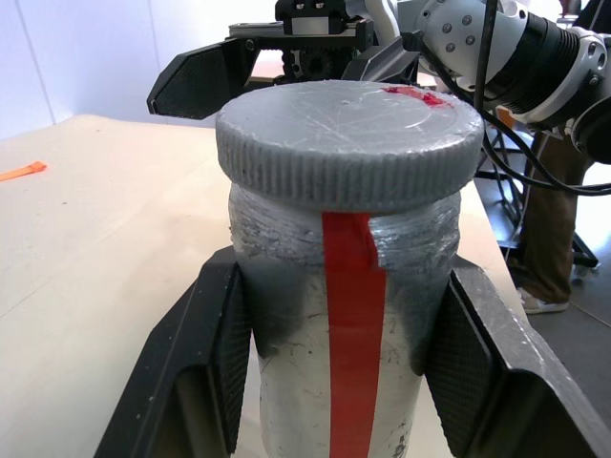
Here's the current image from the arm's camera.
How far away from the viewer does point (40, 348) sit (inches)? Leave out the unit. 10.3
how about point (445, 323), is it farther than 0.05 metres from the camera Yep.
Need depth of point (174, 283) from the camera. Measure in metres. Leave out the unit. 0.324
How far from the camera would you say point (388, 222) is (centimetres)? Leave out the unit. 6.0
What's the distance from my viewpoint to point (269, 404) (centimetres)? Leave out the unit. 9.1
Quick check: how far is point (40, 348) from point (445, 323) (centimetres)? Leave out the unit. 29.2
